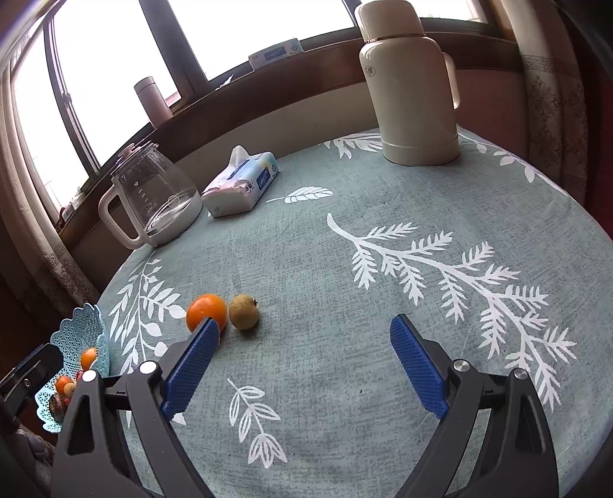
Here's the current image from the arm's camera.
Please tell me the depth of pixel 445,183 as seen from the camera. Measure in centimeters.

23.1 cm.

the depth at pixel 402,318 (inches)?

4.2 in.

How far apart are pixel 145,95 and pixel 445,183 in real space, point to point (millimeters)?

706 mm.

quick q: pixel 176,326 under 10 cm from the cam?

No.

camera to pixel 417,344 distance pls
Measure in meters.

0.086 m.

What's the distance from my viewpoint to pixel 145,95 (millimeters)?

416 mm.

